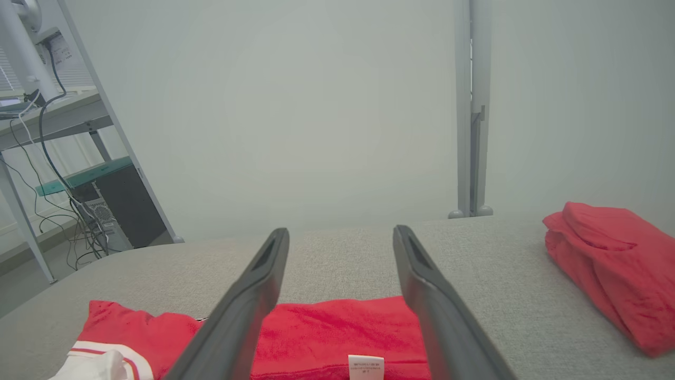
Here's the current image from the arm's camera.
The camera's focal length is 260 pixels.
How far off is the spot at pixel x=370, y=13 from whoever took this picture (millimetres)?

Its depth is about 555 millimetres.

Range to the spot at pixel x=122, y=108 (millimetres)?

Estimated at 746 millimetres.

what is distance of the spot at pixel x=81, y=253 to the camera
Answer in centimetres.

It's roughly 132.6 centimetres from the lens.

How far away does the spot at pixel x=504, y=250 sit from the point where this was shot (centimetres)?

The camera is 32.8 centimetres from the spot at pixel x=504, y=250.

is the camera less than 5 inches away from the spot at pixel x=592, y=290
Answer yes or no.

no

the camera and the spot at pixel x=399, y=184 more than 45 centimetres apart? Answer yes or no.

yes

